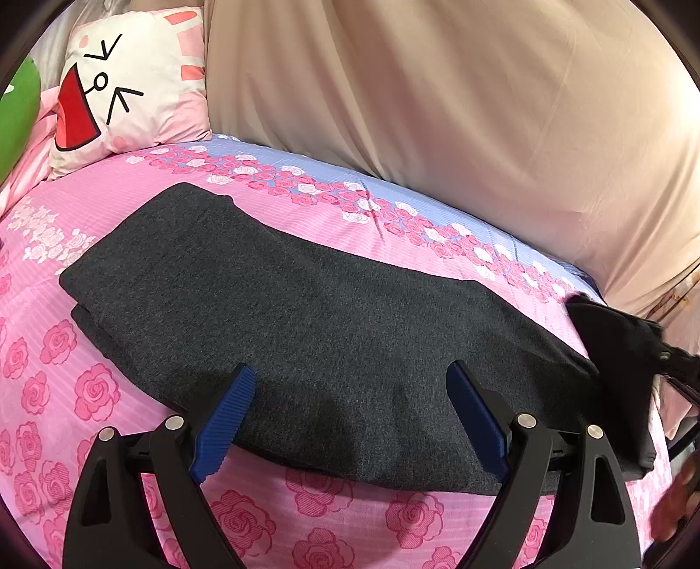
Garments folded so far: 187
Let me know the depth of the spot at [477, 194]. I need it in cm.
It's about 41.5 cm away.

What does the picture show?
A dark folded garment lies on a flower-patterned bed, with gripper jaws in front and a cushion with a cartoon face behind.

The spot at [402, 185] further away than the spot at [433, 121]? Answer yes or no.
Yes.

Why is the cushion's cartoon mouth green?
It's red, not green.

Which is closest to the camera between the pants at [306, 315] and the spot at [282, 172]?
The pants at [306, 315].

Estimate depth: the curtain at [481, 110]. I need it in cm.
It's roughly 29.1 cm from the lens.

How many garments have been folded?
187 garments

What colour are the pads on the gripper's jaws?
The pads are blue.

